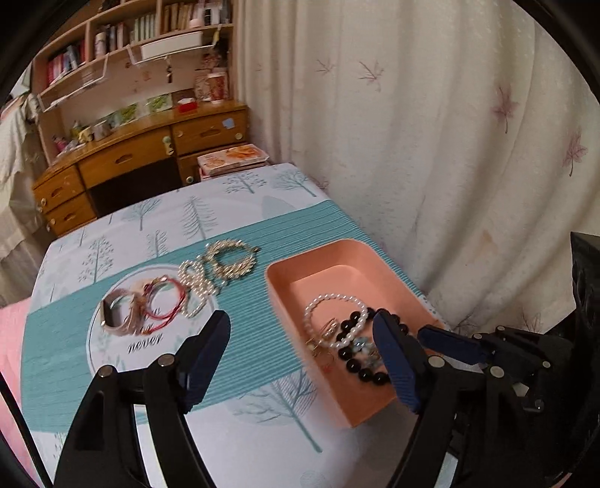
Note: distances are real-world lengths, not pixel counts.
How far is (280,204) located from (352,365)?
29.1 centimetres

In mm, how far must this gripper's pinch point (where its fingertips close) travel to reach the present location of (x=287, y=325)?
84

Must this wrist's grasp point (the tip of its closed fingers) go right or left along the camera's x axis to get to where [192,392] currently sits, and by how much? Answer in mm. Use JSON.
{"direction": "left", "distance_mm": 38}

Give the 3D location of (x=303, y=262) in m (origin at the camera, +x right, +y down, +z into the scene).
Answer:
(0.005, 0.009, 0.263)

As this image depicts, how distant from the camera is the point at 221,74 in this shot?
82.7 cm

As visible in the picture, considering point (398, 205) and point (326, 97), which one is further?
point (326, 97)

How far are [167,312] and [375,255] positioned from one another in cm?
25.7

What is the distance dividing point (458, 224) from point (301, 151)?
482 mm

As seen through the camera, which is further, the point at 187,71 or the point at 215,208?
the point at 187,71

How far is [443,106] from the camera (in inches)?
8.64

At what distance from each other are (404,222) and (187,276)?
1.270 ft

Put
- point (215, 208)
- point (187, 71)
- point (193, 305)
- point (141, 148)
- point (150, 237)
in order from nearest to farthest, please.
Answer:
point (193, 305), point (150, 237), point (215, 208), point (141, 148), point (187, 71)

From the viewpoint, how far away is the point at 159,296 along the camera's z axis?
0.841 feet

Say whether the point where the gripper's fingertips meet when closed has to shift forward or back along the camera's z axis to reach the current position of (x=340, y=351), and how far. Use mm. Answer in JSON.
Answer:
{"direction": "forward", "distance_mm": 78}

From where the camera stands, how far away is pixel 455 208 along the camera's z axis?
9.79 inches

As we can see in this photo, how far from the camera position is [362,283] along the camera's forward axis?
28.1 centimetres

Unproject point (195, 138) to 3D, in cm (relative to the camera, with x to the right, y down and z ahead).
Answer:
(-44.9, -50.4, 83.8)

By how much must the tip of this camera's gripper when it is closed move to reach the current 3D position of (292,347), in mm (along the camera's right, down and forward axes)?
(-6, 60, 93)

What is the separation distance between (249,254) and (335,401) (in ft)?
0.702

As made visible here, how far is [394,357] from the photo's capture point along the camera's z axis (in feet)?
0.277

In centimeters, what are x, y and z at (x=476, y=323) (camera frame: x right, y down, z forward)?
(28.7, 11.1, 28.1)

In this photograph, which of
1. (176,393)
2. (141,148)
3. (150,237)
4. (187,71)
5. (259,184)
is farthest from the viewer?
(187,71)

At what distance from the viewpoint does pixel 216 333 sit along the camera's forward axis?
0.314 ft

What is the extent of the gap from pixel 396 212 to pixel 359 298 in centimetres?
24.4

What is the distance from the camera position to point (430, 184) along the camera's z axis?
0.942 ft

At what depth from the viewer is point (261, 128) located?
0.861 metres

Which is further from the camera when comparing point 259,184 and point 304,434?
point 259,184
